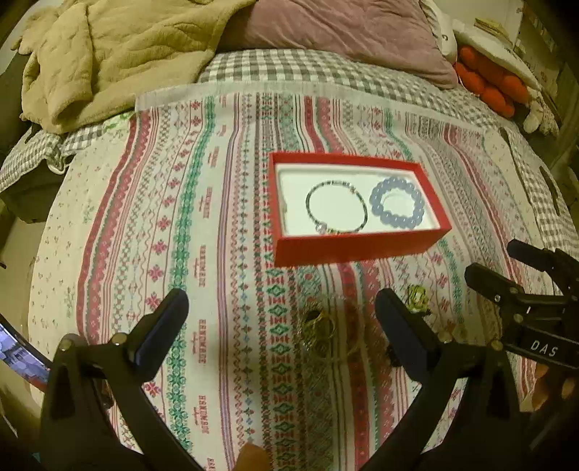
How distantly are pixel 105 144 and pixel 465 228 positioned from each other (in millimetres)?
621

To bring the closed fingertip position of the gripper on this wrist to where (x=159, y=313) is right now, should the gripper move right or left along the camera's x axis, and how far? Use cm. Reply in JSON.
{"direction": "left", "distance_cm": 5.2}

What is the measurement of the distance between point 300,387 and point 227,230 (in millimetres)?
161

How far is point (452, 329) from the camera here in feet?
0.580

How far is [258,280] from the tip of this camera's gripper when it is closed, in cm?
6.8

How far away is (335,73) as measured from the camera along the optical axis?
347mm

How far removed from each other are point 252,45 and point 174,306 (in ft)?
1.969

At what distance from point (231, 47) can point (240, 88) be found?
10.49 inches

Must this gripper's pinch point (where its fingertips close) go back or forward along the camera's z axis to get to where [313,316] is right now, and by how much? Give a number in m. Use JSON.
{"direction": "forward", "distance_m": 0.054}

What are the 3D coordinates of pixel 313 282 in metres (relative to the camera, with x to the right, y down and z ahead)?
(0.030, 0.049, 0.198)

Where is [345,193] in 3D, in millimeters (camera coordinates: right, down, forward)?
(63, -35, 211)

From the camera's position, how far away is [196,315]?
178 millimetres

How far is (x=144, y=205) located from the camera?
23.6cm

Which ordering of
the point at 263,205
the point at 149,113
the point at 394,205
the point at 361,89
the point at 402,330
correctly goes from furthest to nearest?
the point at 361,89, the point at 149,113, the point at 263,205, the point at 394,205, the point at 402,330

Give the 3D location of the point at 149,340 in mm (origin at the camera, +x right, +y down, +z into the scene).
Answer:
(-50, 42, 66)

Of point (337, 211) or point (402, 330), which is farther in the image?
point (337, 211)

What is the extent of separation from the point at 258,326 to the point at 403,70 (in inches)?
29.38

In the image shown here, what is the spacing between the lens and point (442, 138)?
353mm

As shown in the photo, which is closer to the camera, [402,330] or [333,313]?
[402,330]

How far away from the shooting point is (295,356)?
0.166 metres

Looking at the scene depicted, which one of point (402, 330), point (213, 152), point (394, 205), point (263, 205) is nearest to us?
point (402, 330)

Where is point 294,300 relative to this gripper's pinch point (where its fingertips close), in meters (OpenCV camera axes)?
(0.012, 0.029, 0.060)

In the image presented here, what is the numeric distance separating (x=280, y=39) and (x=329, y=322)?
0.612 m

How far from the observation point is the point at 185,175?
0.821 feet

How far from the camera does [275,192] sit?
0.179 m

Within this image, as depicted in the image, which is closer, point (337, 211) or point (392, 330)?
point (392, 330)

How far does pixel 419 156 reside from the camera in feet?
0.976
